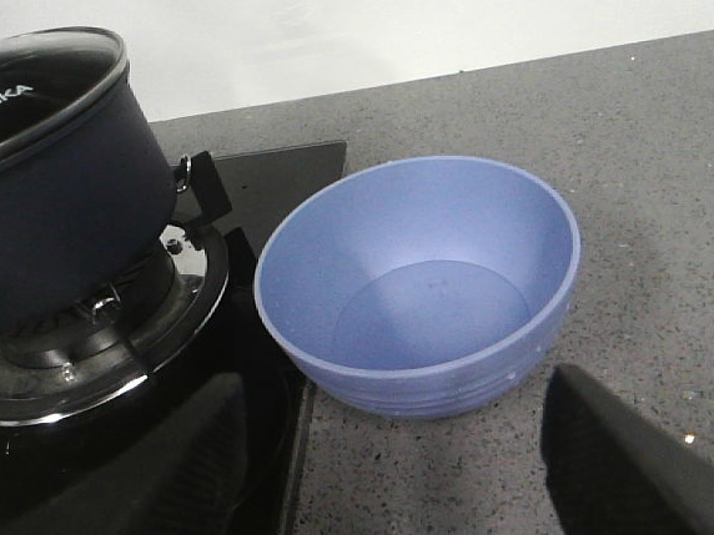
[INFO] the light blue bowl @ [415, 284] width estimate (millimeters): 138
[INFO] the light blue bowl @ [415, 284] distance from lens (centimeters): 34.9
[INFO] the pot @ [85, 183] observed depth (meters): 0.281
